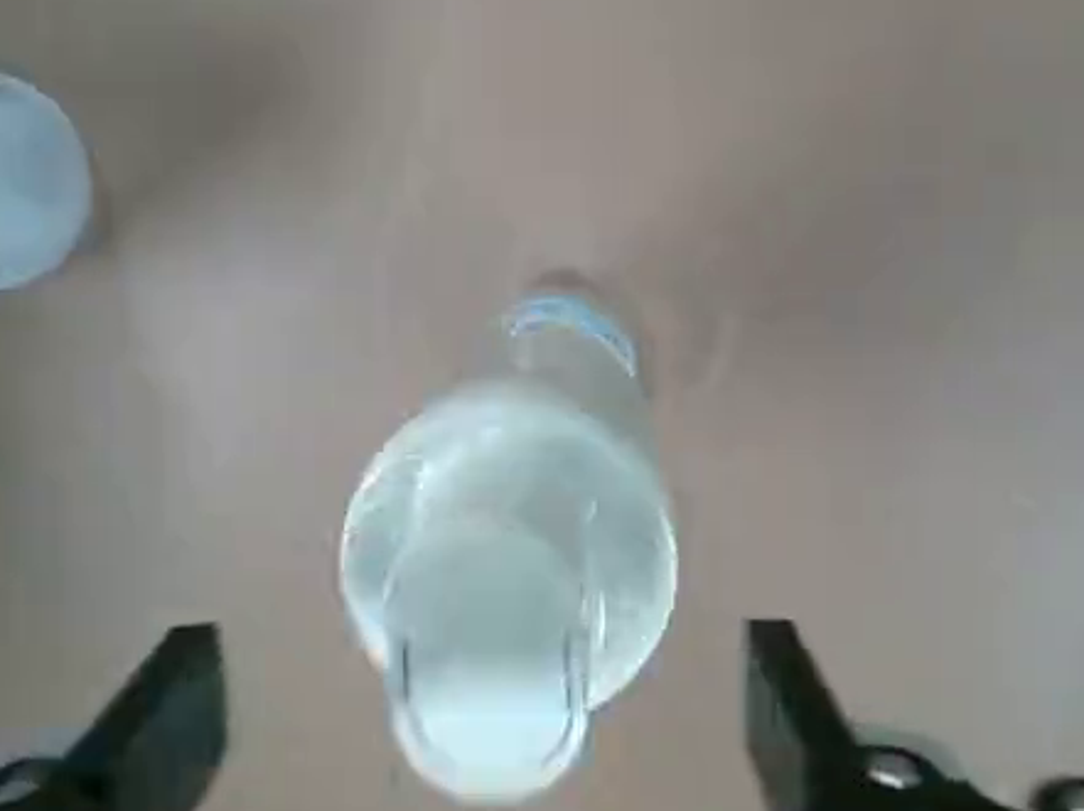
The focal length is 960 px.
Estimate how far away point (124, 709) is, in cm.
11.5
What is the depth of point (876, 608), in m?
0.397
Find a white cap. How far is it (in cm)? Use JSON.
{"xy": [487, 674], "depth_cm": 15.4}
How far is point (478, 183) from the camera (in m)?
0.382
